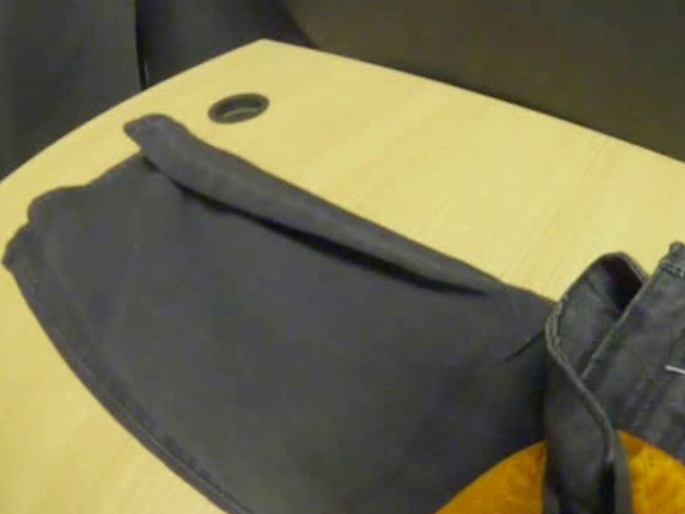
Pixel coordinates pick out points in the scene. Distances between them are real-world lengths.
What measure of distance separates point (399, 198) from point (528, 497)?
236 mm

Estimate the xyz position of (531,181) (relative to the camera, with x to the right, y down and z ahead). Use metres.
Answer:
(0.127, -0.059, 0.314)

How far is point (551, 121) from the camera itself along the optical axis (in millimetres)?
374

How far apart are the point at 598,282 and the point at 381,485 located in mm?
124

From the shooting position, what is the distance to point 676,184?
0.984 ft

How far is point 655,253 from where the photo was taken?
0.824 feet

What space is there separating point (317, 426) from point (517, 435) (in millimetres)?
75

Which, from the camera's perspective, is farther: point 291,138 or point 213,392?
point 291,138

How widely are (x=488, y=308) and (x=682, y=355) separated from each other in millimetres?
91

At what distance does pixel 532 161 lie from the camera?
331 millimetres

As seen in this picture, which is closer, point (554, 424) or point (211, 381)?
point (554, 424)

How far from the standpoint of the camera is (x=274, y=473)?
16.7cm

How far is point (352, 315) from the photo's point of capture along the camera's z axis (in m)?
0.218

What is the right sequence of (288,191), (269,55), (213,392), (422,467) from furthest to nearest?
(269,55) → (288,191) → (213,392) → (422,467)

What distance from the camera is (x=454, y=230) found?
28.4 centimetres

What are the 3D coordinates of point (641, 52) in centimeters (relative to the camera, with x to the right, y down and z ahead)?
(20.5, -17.8, 28.5)

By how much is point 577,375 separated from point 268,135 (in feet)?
1.027

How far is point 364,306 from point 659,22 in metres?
0.298

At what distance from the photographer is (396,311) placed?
0.712 feet

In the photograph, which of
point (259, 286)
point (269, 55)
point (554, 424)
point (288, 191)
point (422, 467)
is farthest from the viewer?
point (269, 55)

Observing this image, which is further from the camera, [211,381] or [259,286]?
[259,286]

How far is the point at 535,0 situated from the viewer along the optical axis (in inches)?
12.32

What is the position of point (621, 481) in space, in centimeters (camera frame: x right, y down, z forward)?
(6.2, 6.6, 9.6)
